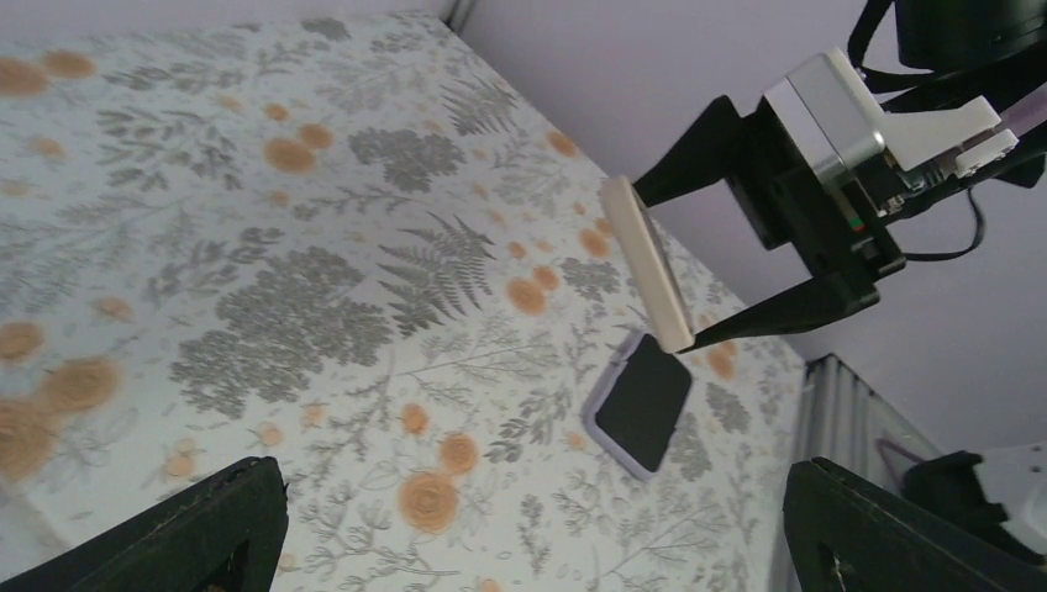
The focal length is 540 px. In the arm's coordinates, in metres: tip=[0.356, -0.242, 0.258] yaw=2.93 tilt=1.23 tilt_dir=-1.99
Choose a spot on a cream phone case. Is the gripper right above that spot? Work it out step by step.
Cream phone case: at (622, 206)
Where the gripper would land: below the image
Offset right in the image ≈ 0.052 m
Offset up in the image ≈ 0.133 m
Image right, in the arm's axes = (cos(yaw), sin(yaw)) = (cos(2.93), sin(2.93)) = (-0.978, 0.210)
Image up, in the arm's axes = (-sin(yaw), cos(yaw)) = (-0.210, -0.978)
Move = offset right × image right + offset up × image up = 0.052 × (-0.978, 0.210) + 0.133 × (-0.210, -0.978) = (-0.079, -0.119) m
New position = tip + move = (0.356, -0.242) + (-0.079, -0.119) = (0.277, -0.361) m
Distance to move = √((-0.079)² + (-0.119)²) = 0.143 m
Lined up (within 0.02 m)? 0.143 ≥ 0.02, so no
